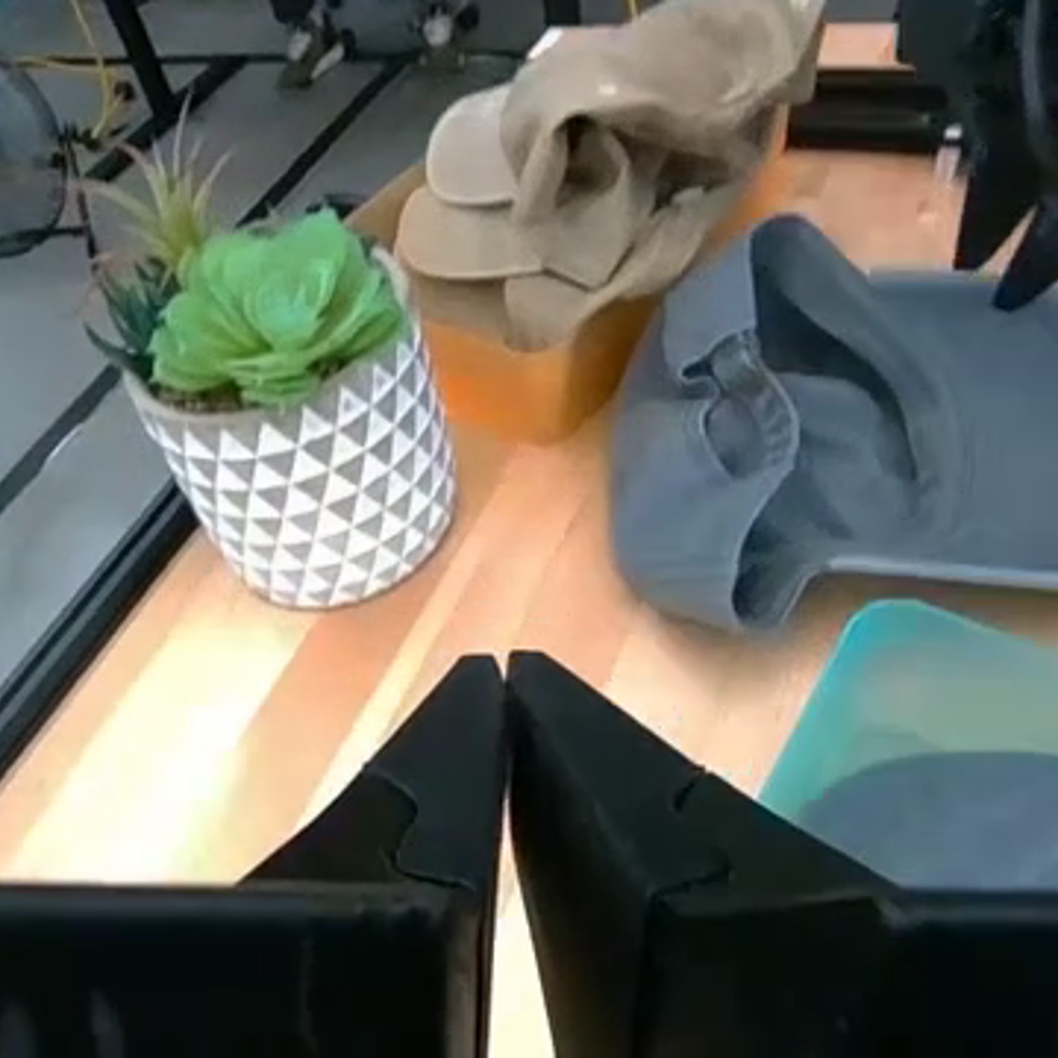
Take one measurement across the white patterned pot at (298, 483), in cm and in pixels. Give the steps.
Physical size ≈ 12.7 cm
Edge pixels: (185, 499), (452, 441)
Size in the image = √((452 − 185)² + (499 − 441)²) = 273 px
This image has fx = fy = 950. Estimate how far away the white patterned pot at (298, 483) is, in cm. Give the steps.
Distance from the camera = focal length × physical size / size in the image = 950 × 12.7 / 273 = 44.2 cm
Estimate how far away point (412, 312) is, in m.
0.407
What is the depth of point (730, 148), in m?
0.476
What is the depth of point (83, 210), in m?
2.656
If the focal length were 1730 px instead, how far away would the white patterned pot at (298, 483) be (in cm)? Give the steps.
Distance from the camera = focal length × physical size / size in the image = 1730 × 12.7 / 273 = 80.5 cm
